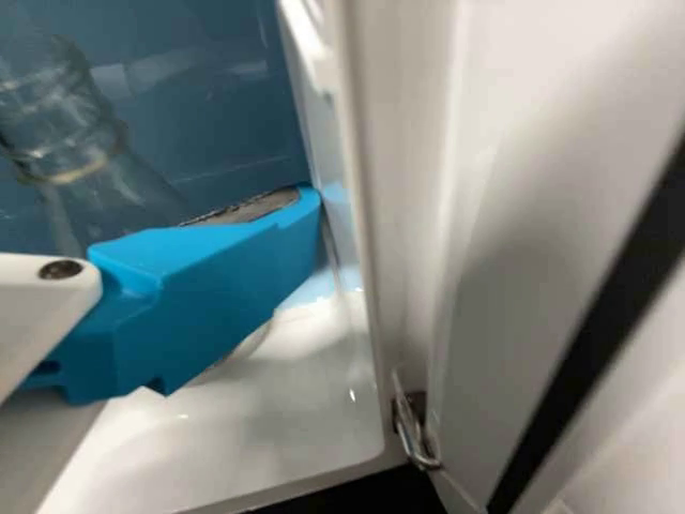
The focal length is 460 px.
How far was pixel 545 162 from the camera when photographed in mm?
56

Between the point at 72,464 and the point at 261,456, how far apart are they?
0.09 meters

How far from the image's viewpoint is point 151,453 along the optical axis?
0.674 ft

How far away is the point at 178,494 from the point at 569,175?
19.8 cm

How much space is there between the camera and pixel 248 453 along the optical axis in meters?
0.20

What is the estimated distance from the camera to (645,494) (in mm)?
85

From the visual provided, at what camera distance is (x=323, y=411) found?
0.679 feet

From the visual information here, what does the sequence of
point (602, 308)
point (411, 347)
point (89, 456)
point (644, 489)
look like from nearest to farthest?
point (602, 308) < point (644, 489) < point (411, 347) < point (89, 456)

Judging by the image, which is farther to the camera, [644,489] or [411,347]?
[411,347]

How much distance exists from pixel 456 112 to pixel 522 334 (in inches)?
1.53

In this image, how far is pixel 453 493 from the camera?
0.535ft

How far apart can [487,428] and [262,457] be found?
4.64 inches

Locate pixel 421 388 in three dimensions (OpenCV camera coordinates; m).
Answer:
(0.027, 0.043, 0.153)

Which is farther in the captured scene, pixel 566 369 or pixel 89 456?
pixel 89 456

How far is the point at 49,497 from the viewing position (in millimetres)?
199

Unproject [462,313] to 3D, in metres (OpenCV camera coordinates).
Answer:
(0.025, 0.011, 0.095)

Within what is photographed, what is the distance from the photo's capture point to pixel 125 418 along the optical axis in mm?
217

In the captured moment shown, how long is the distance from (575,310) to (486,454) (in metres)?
0.07

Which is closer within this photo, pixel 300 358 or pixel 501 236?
pixel 501 236

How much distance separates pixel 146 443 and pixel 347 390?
92 millimetres

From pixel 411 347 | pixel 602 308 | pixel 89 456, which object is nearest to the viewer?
pixel 602 308

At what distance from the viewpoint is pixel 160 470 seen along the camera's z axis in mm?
200

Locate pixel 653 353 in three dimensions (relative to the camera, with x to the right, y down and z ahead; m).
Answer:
(0.042, 0.013, 0.063)
